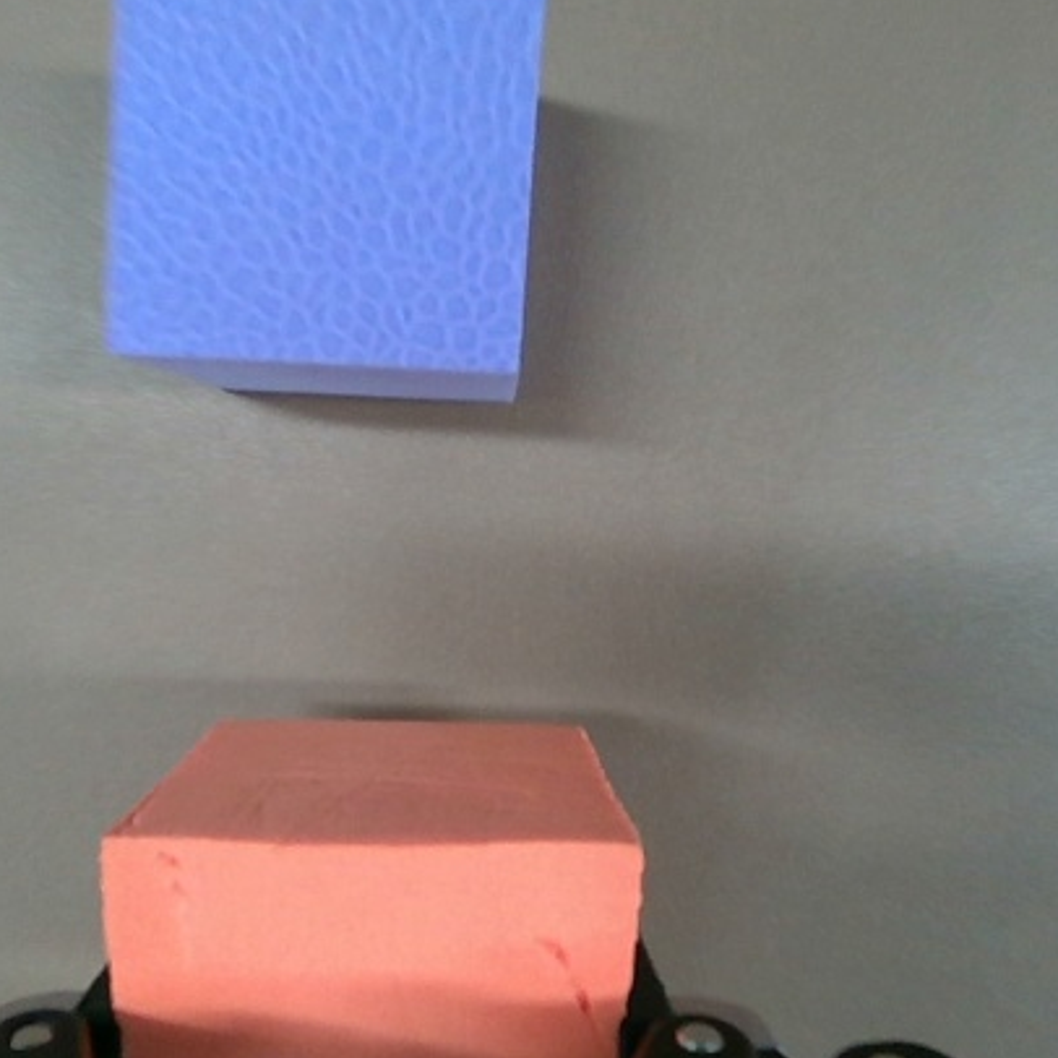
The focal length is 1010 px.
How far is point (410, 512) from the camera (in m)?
0.20
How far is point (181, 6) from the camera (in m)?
0.14
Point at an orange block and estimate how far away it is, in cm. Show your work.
Position in the image: (373, 921)
Edge pixels: (113, 965), (631, 965)
Apparent size = 631 - 113 = 518 px
Physical size: about 6.0 cm
Depth = focal length * physical size / apparent size = 1010 * 6.0 / 518 = 11.7 cm
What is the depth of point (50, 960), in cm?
21.9
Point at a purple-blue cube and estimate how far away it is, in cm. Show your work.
Position in the image: (327, 115)
Edge pixels: (114, 165), (531, 180)
Apparent size = sqrt((531 - 114)^2 + (180 - 165)^2) = 417 px
Physical size: about 5.9 cm
Depth = focal length * physical size / apparent size = 1010 * 5.9 / 417 = 14.3 cm
